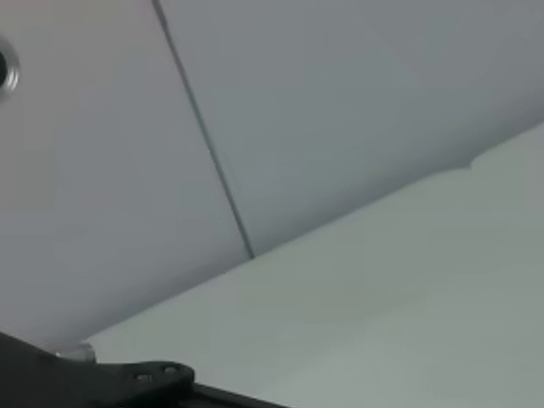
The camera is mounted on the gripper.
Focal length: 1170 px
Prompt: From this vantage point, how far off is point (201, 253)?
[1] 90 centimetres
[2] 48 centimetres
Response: 1

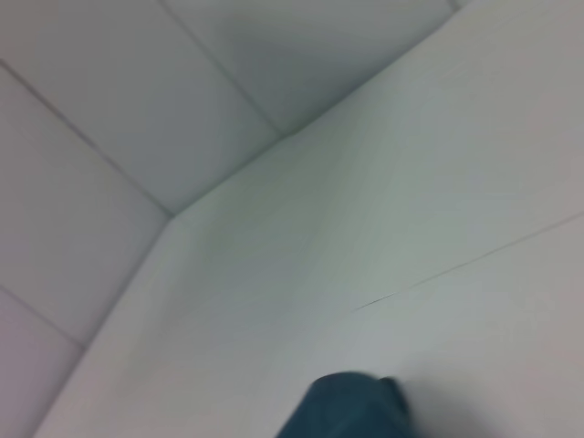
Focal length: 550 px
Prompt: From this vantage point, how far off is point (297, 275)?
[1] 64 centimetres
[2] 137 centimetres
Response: 1

